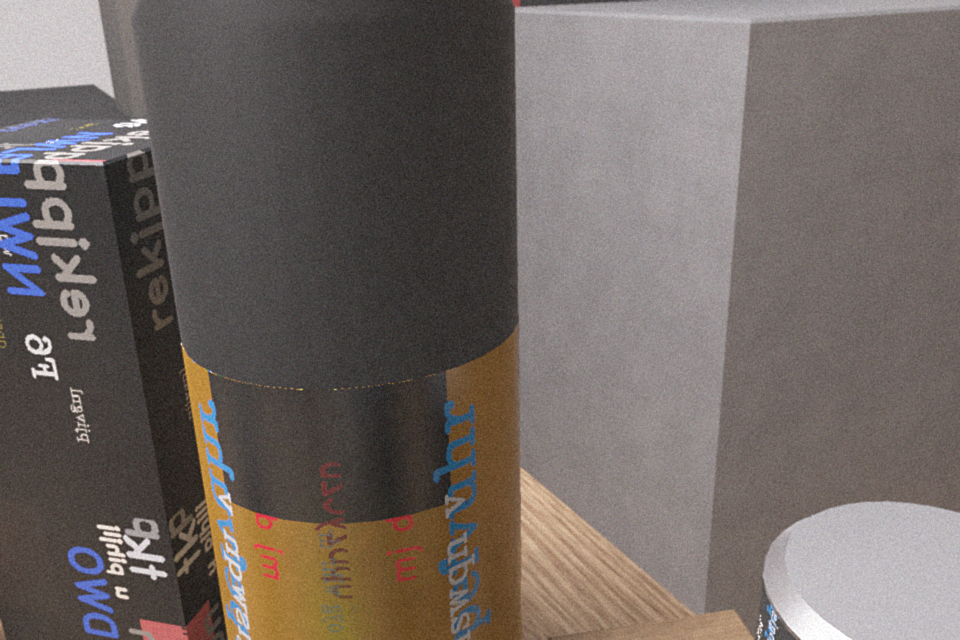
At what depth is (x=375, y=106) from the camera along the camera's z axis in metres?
0.179

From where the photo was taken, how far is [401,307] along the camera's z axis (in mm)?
196

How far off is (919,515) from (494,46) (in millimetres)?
143

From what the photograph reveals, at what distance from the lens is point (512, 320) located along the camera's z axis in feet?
0.744

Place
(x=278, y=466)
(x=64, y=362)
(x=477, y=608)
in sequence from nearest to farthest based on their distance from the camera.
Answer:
(x=278, y=466) < (x=477, y=608) < (x=64, y=362)

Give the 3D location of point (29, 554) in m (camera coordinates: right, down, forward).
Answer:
(-0.148, 0.077, 0.296)

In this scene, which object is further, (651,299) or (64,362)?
(651,299)

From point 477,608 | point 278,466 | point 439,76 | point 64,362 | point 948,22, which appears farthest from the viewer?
point 948,22

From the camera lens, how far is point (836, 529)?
20.1 cm

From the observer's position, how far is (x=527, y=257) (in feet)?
4.219

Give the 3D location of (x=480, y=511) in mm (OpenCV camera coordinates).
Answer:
(0, 48, 228)

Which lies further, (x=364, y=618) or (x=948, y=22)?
(x=948, y=22)

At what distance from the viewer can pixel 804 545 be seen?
0.643ft

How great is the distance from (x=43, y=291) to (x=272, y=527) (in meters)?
0.101

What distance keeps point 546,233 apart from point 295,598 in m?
1.032

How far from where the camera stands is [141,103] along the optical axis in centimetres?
126.5

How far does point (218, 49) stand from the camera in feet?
0.577

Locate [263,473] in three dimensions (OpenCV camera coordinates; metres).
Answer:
(-0.051, 0.036, 0.211)

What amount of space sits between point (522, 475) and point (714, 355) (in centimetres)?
56.7

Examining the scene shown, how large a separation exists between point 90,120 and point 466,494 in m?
0.190

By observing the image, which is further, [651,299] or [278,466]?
[651,299]

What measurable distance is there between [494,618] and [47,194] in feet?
0.546

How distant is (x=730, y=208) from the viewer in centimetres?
91.0
